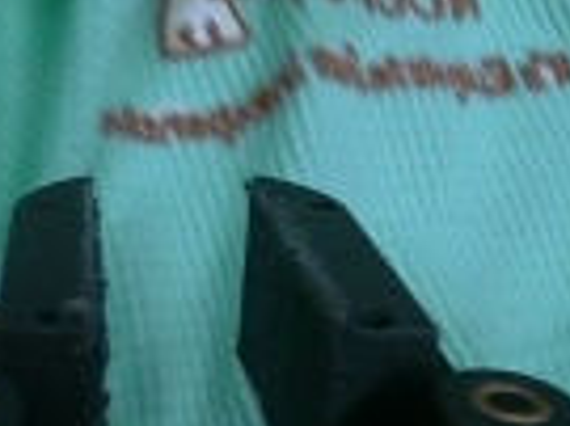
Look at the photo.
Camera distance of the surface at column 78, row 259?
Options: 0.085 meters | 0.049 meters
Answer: 0.085 meters
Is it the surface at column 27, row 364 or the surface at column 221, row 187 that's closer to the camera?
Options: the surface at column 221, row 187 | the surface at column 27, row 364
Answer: the surface at column 27, row 364
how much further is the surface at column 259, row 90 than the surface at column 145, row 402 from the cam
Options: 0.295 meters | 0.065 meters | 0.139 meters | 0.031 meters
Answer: 0.031 meters
